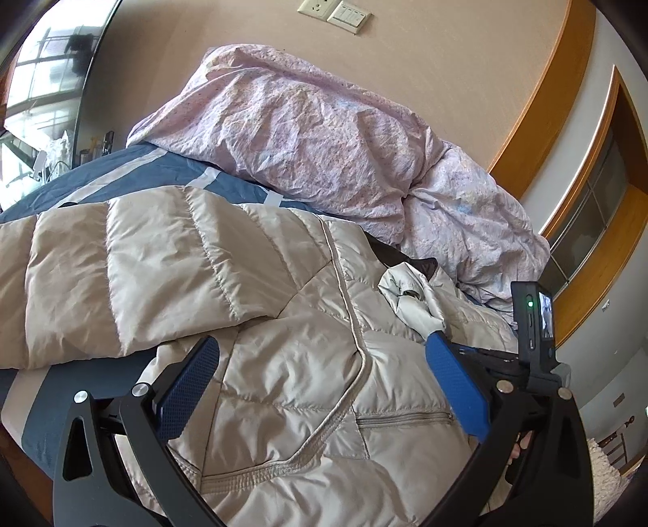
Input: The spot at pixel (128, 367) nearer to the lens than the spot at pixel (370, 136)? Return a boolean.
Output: True
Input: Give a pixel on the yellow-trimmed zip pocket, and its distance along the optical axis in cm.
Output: I can't see the yellow-trimmed zip pocket here.
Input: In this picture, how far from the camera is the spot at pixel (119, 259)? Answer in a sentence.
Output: Seen from the camera, the spot at pixel (119, 259) lies at a depth of 15.9 cm.
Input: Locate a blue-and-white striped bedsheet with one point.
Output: (162, 170)
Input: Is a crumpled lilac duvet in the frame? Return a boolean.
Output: True
